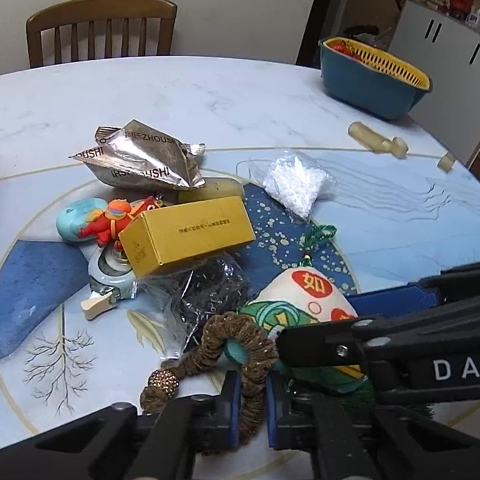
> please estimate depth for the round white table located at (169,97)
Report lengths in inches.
~14.9 in
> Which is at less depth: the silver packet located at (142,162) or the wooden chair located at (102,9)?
The silver packet
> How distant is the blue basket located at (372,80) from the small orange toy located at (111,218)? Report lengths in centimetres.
~39.5 cm
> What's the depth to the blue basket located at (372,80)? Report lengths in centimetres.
~40.2 cm
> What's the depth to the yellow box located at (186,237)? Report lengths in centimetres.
~18.8 cm
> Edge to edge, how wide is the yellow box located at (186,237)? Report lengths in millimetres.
~32 mm
